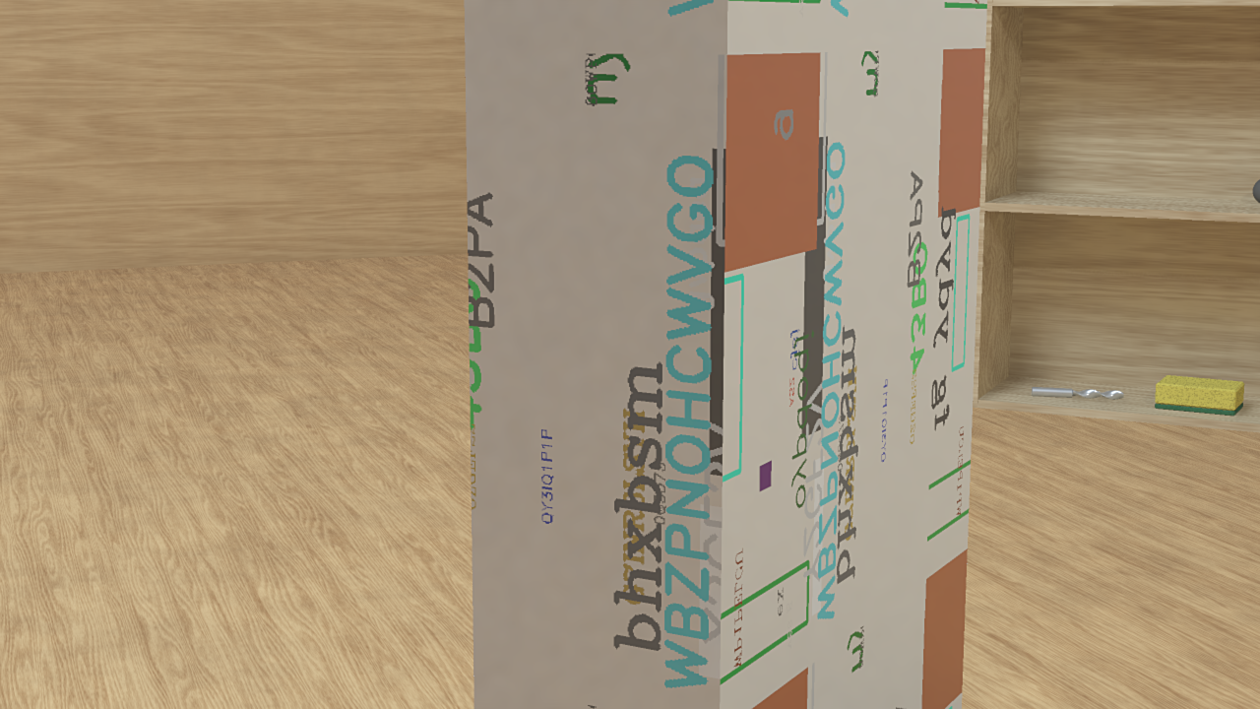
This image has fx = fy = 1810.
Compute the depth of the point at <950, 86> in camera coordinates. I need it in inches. 11.5 inches
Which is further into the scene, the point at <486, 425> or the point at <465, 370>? the point at <465, 370>
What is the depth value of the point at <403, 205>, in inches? 142.9 inches
